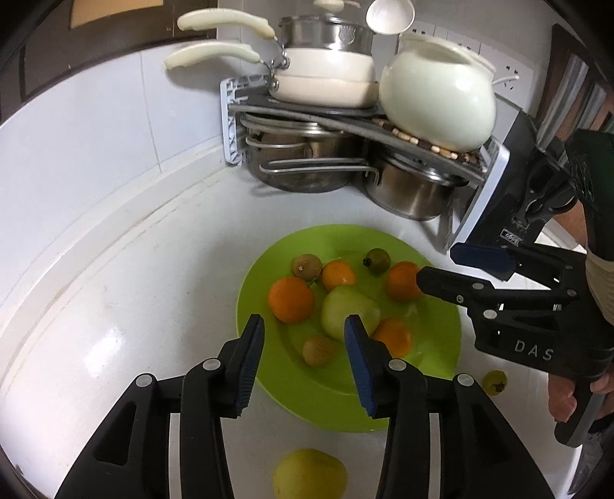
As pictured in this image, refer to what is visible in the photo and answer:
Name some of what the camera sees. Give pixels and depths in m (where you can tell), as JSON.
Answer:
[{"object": "corner rack", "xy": [345, 115], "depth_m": 0.264}, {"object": "dark green fruit", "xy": [377, 261], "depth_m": 0.237}, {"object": "green pear", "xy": [349, 312]}, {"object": "lime-green plate", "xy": [433, 369], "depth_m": 0.172}, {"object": "cream pot", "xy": [437, 99], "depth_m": 0.169}, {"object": "yellow-green fruit", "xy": [309, 475]}]

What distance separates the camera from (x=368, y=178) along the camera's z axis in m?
0.341

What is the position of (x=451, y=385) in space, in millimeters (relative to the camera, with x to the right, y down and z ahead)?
(54, 46, 65)

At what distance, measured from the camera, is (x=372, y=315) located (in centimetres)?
17.6

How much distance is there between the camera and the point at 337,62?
0.221m

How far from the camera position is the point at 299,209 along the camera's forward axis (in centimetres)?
32.8

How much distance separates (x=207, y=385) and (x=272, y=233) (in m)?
0.238

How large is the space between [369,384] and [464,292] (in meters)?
0.080

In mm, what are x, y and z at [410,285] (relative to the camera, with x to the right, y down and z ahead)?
(99, 23, 205)

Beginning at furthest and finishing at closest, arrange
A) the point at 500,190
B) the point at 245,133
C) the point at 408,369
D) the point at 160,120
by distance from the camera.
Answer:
1. the point at 245,133
2. the point at 160,120
3. the point at 500,190
4. the point at 408,369

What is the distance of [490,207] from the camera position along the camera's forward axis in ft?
0.799

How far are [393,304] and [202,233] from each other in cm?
24.4

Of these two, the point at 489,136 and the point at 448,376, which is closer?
the point at 448,376

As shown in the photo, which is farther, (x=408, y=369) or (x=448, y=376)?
(x=448, y=376)

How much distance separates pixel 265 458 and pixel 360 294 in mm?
153

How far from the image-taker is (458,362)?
0.621 feet

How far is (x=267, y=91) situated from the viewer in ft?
1.020

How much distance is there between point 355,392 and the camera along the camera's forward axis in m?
0.165
